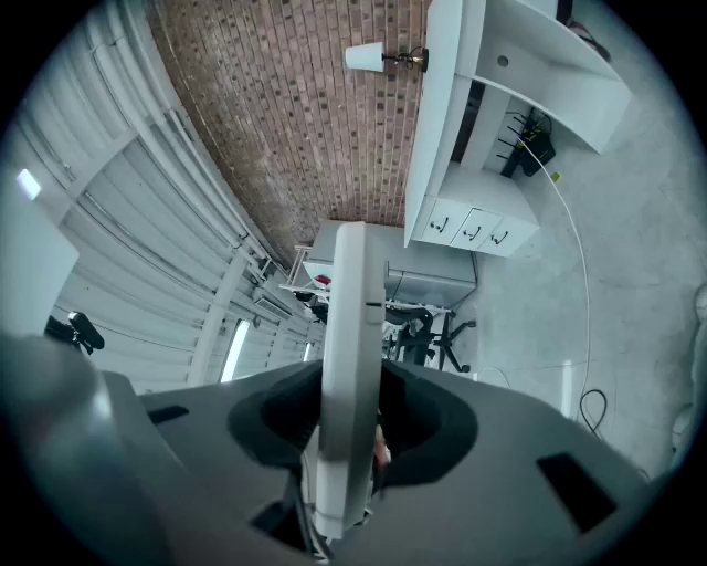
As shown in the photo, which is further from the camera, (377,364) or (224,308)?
(224,308)

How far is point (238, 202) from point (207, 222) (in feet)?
1.46

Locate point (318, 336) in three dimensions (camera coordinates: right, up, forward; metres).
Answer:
(-0.973, -1.630, 4.577)

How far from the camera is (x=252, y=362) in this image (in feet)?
9.00

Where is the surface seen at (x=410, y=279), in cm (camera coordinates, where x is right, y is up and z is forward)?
(45.5, 0.6, 126.8)

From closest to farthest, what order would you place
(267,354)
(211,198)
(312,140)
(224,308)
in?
(312,140) → (211,198) → (224,308) → (267,354)

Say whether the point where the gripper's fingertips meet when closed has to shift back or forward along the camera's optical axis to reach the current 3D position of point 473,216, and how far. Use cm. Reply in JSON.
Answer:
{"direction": "forward", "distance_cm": 57.9}

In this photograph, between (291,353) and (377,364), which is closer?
(377,364)

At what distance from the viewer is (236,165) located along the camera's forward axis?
116.7 centimetres

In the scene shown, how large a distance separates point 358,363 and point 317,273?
1.46m

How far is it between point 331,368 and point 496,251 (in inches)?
47.32

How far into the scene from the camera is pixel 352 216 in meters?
1.58

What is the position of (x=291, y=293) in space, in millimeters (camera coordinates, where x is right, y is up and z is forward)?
(-1240, -275, 3227)

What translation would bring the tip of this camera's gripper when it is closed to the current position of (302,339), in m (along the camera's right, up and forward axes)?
(-1.430, -1.659, 4.366)

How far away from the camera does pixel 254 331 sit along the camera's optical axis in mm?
2798

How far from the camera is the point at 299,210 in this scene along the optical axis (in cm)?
163.1

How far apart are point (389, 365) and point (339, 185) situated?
1.47m

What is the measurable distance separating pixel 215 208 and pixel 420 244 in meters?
2.02

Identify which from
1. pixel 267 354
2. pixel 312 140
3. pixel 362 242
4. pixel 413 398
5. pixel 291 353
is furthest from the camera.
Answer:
pixel 291 353

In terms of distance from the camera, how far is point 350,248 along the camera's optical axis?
0.09 metres

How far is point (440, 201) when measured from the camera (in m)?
0.68

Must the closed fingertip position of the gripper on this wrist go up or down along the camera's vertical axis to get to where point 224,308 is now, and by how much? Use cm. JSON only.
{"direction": "down", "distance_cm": 31.9}

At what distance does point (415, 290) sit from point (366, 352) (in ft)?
4.80

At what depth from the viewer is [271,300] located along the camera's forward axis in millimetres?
2705

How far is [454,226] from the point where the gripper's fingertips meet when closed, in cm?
93.5

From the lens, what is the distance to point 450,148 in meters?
0.46

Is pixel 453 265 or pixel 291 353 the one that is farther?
pixel 291 353
